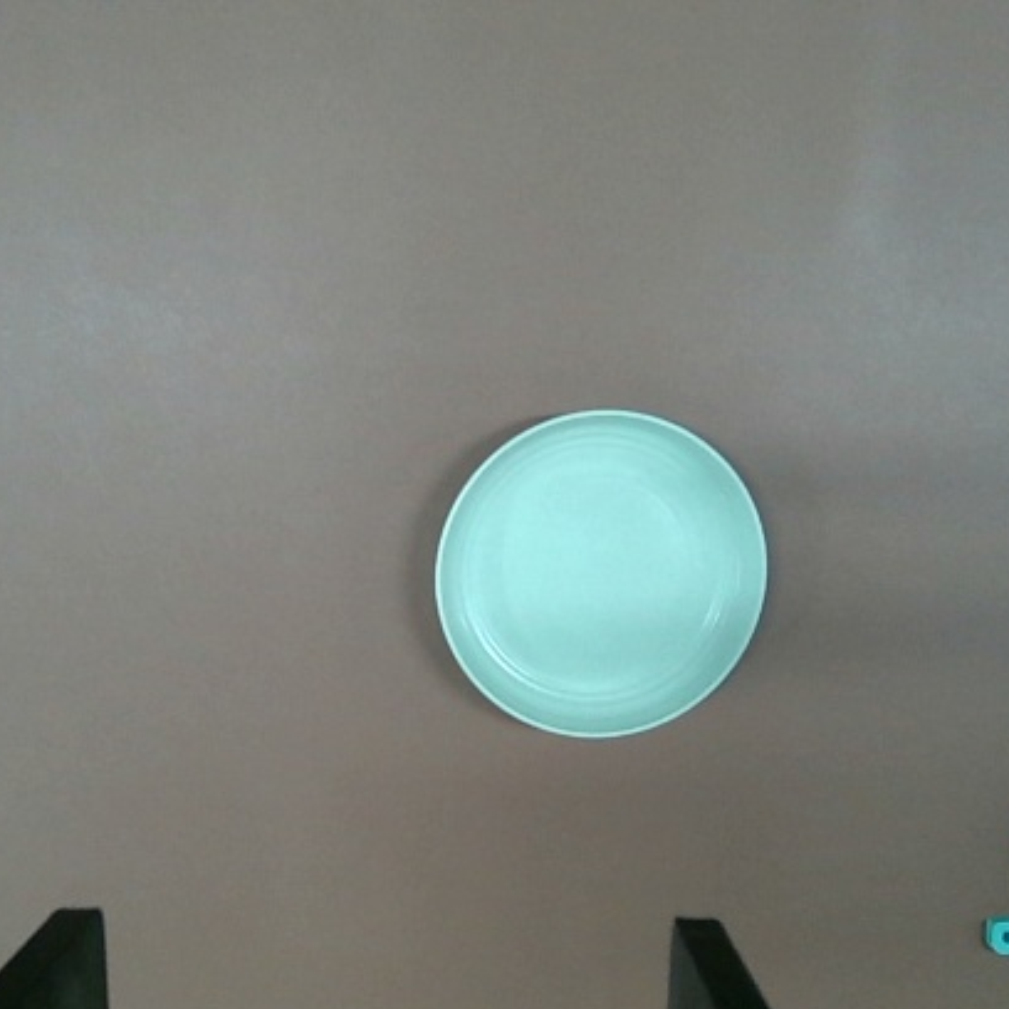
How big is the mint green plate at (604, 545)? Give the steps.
True size ≈ 19.8 cm
Opposite edges: (436, 573), (765, 573)
Size in pixels = 765 - 436 = 329 px
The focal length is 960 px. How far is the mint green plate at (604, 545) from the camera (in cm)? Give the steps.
Distance from the camera = focal length · true size / size in pixels = 960 · 19.8 / 329 = 57.8 cm
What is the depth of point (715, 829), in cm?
63.8
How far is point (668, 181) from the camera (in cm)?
55.2
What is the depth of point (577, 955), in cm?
65.4
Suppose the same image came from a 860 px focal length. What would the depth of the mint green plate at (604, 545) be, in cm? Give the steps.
Distance from the camera = focal length · true size / size in pixels = 860 · 19.8 / 329 = 51.8 cm
